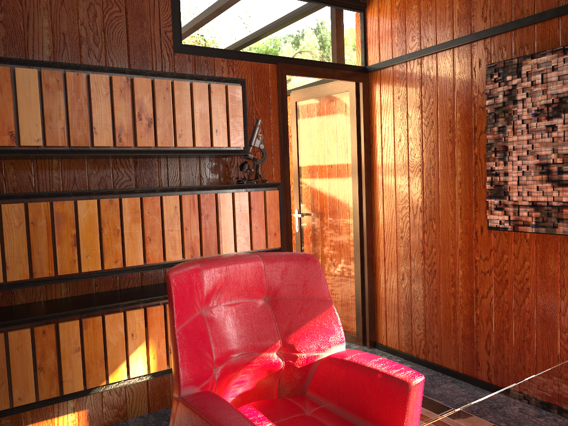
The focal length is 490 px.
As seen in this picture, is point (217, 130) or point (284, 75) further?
point (284, 75)

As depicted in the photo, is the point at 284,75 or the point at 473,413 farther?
the point at 284,75

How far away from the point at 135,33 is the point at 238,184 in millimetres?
939

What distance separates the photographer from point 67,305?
222cm

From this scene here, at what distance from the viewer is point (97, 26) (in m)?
2.42

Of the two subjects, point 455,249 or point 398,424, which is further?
point 455,249

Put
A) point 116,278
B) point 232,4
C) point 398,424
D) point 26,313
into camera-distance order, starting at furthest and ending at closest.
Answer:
point 232,4 → point 116,278 → point 26,313 → point 398,424

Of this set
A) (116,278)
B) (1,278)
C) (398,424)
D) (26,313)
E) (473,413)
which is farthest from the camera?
(116,278)

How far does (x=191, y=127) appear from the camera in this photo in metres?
2.37

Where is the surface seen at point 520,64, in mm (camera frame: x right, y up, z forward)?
(1163, 731, 2425)

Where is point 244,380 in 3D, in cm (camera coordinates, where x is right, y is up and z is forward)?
(-14, -59, 172)

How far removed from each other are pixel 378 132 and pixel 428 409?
1756 mm

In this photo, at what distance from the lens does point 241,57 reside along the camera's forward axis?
2.87 m

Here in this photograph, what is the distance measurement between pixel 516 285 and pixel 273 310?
1514 mm

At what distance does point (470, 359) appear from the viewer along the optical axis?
285 centimetres

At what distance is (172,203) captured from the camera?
2332 millimetres

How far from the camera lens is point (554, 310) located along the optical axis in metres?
2.42

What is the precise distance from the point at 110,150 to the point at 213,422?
143 cm

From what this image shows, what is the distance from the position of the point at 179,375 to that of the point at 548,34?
226cm

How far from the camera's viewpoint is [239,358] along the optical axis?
1661 millimetres

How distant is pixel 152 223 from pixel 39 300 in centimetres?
66

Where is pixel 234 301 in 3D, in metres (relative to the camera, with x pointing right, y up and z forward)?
(-0.17, -0.31, 1.70)

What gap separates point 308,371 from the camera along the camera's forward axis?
1.70 metres
